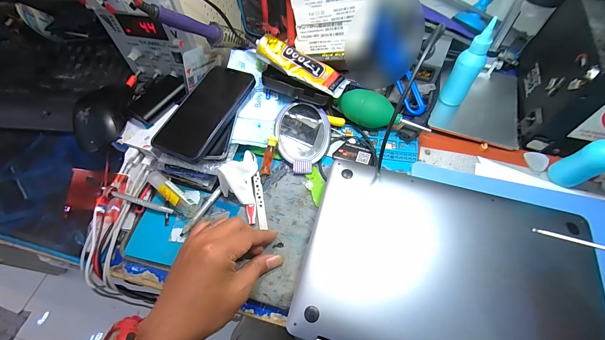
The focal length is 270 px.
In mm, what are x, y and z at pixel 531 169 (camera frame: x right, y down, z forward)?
(307, 0, 361)

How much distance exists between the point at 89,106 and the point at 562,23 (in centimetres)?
65.6

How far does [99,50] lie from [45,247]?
353 millimetres

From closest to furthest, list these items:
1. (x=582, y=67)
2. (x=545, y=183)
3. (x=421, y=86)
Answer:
1. (x=582, y=67)
2. (x=545, y=183)
3. (x=421, y=86)

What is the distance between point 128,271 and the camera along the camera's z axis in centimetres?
33.3

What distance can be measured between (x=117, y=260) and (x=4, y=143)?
307 millimetres

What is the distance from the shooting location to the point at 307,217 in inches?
13.58

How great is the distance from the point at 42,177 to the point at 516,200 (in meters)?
0.652

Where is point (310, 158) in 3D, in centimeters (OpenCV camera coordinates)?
(1.2, -1.6, 37.9)

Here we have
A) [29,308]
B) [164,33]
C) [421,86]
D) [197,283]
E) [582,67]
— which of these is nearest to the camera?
[197,283]

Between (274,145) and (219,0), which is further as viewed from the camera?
(219,0)

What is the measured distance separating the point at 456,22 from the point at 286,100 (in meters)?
0.313

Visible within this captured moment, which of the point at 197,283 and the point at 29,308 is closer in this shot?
the point at 197,283

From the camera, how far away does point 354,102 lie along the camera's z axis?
0.381 metres

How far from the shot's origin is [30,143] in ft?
1.444

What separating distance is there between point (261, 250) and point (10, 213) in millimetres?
366

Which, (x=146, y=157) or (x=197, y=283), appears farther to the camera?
(x=146, y=157)

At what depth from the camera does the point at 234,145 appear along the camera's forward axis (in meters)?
0.374

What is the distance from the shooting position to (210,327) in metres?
0.246

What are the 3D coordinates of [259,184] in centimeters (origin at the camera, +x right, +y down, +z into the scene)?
(-5.8, 2.0, 36.6)

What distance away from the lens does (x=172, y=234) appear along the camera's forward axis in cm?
34.0

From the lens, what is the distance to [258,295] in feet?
0.986

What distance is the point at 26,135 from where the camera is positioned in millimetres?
446
